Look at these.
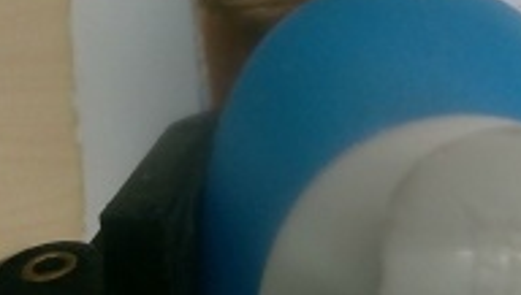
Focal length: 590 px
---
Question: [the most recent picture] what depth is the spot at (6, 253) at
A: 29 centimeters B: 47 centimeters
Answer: B

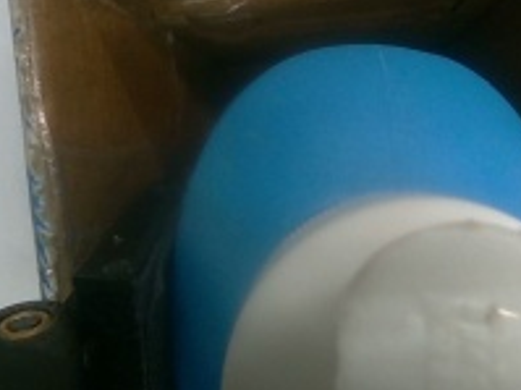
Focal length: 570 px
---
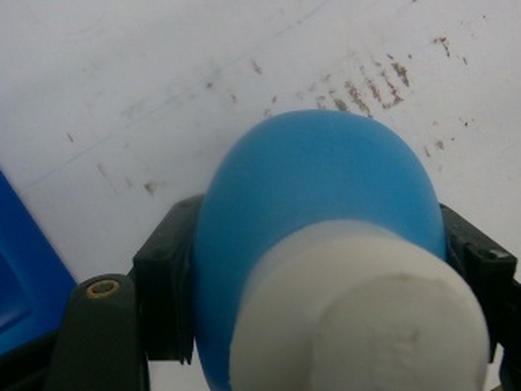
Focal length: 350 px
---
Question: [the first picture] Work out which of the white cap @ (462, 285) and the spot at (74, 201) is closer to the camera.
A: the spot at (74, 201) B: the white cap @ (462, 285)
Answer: B

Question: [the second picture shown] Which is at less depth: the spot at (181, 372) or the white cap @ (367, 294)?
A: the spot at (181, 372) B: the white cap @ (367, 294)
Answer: B

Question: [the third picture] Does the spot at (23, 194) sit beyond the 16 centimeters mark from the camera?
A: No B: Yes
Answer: B

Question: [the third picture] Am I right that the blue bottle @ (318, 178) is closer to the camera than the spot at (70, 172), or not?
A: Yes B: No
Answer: A

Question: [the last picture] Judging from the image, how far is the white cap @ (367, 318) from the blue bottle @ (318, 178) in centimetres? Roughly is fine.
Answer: 4 centimeters.

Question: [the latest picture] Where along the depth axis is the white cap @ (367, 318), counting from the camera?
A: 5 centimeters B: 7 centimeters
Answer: A

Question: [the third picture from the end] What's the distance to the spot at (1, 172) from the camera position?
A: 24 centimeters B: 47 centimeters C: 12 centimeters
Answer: B

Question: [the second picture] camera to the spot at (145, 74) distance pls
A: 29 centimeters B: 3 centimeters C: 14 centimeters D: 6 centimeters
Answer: C

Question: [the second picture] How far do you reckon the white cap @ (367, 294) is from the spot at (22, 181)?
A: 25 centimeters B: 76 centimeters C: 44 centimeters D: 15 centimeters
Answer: A

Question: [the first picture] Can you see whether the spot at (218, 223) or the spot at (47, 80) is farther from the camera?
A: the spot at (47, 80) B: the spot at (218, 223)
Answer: A

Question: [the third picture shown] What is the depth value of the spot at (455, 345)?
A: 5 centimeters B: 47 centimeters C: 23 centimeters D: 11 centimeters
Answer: A

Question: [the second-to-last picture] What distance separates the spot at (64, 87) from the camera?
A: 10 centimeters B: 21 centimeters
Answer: A

